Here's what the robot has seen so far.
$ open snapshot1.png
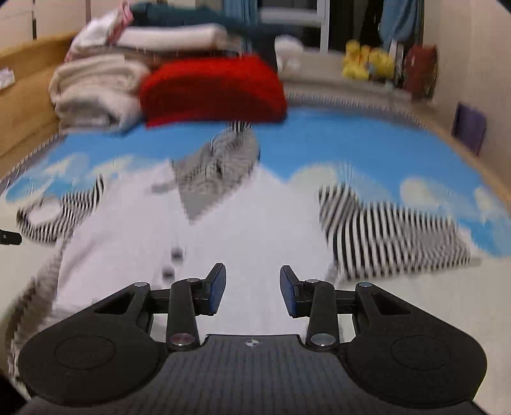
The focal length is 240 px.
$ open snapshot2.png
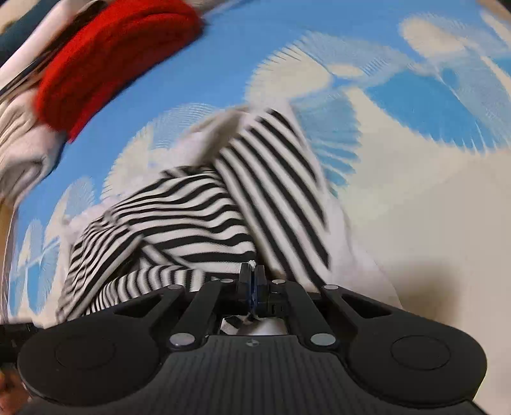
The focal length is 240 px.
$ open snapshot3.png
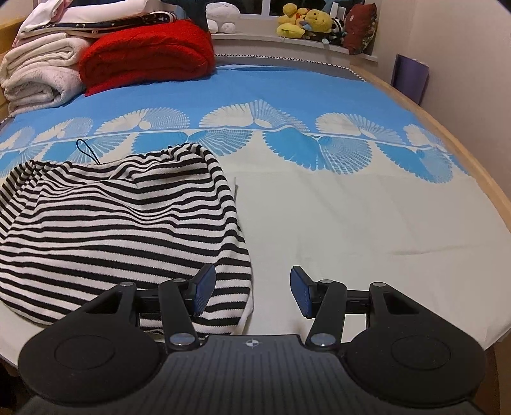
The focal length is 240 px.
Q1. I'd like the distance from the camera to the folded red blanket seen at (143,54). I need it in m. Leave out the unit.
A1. 0.678

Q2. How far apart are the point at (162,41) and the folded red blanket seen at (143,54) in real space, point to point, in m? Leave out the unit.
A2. 0.090

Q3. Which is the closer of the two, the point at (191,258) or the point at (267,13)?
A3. point at (191,258)

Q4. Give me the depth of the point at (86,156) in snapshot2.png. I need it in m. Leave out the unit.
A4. 0.497

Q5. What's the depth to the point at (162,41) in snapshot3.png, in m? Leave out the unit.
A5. 0.654

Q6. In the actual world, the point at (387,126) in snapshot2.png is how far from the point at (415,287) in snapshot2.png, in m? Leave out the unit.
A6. 0.168

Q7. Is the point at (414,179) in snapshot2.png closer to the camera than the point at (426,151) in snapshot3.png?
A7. yes

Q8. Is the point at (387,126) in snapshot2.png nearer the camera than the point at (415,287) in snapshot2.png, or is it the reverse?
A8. point at (415,287) in snapshot2.png

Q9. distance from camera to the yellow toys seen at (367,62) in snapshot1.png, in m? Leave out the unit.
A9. 1.085

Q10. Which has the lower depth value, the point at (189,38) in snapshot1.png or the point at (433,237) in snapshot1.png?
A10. point at (433,237) in snapshot1.png

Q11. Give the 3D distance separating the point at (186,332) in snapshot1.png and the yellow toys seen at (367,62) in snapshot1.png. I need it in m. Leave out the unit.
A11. 1.552

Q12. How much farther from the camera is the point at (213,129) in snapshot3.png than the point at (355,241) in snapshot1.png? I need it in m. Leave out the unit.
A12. 0.119

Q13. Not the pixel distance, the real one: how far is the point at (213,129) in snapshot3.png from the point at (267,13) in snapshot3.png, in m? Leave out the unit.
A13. 1.937

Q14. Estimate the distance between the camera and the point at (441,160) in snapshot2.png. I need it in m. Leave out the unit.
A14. 0.180

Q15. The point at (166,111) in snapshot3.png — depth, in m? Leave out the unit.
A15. 0.598

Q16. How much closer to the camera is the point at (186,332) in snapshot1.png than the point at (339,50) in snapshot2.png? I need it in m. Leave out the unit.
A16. 0.231

